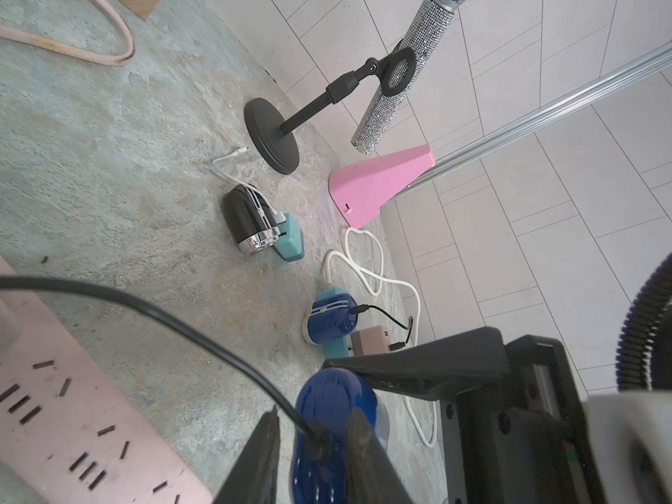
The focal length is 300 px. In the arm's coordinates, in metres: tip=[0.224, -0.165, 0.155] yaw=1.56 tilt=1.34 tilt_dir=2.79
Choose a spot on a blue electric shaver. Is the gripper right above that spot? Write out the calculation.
Blue electric shaver: at (334, 400)
Spot straight below the gripper: (97, 457)
Error right in the image: about 0.025 m
Error up in the image: about 0.011 m
Image right, in the arm's axes = (cos(yaw), sin(yaw)) = (cos(1.56), sin(1.56)) = (0.011, 1.000)
Image up, in the arm's axes = (-sin(yaw), cos(yaw)) = (-1.000, 0.011)
Move = error right * image right + error up * image up = 0.025 * (0.011, 1.000) + 0.011 * (-1.000, 0.011) = (-0.011, 0.025) m
New position = tip + move = (0.224, -0.165) + (-0.011, 0.025) = (0.213, -0.140) m
Length of the move = sqrt((-0.011)^2 + 0.025^2) = 0.027 m
Lined up (within 0.02 m)? 0.027 >= 0.02, so no
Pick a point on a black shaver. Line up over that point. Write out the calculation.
Black shaver: at (245, 218)
Spot straight below the gripper: (97, 457)
Error right in the image: about 0.055 m
Error up in the image: about 0.204 m
Image right, in the arm's axes = (cos(yaw), sin(yaw)) = (cos(1.56), sin(1.56)) = (0.011, 1.000)
Image up, in the arm's axes = (-sin(yaw), cos(yaw)) = (-1.000, 0.011)
Move = error right * image right + error up * image up = 0.055 * (0.011, 1.000) + 0.204 * (-1.000, 0.011) = (-0.203, 0.057) m
New position = tip + move = (0.224, -0.165) + (-0.203, 0.057) = (0.021, -0.108) m
Length of the move = sqrt((-0.203)^2 + 0.057^2) = 0.211 m
Lined up before the move (within 0.02 m)? 0.211 >= 0.02, so no
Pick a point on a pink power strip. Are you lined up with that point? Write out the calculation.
Pink power strip: at (37, 386)
Spot straight below the gripper: (97, 457)
Error right in the image: about -0.039 m
Error up in the image: about 0.024 m
Image right, in the arm's axes = (cos(yaw), sin(yaw)) = (cos(1.56), sin(1.56)) = (0.011, 1.000)
Image up, in the arm's axes = (-sin(yaw), cos(yaw)) = (-1.000, 0.011)
Move = error right * image right + error up * image up = -0.039 * (0.011, 1.000) + 0.024 * (-1.000, 0.011) = (-0.024, -0.039) m
New position = tip + move = (0.224, -0.165) + (-0.024, -0.039) = (0.200, -0.204) m
Length of the move = sqrt((-0.024)^2 + (-0.039)^2) = 0.046 m
Lined up (within 0.02 m)? 0.046 >= 0.02, so no
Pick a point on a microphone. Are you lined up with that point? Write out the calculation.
Microphone: at (404, 60)
Spot straight below the gripper: (97, 457)
Error right in the image: about 0.101 m
Error up in the image: about 0.392 m
Image right, in the arm's axes = (cos(yaw), sin(yaw)) = (cos(1.56), sin(1.56)) = (0.011, 1.000)
Image up, in the arm's axes = (-sin(yaw), cos(yaw)) = (-1.000, 0.011)
Move = error right * image right + error up * image up = 0.101 * (0.011, 1.000) + 0.392 * (-1.000, 0.011) = (-0.391, 0.105) m
New position = tip + move = (0.224, -0.165) + (-0.391, 0.105) = (-0.167, -0.060) m
Length of the move = sqrt((-0.391)^2 + 0.105^2) = 0.405 m
Lined up (within 0.02 m)? 0.405 >= 0.02, so no
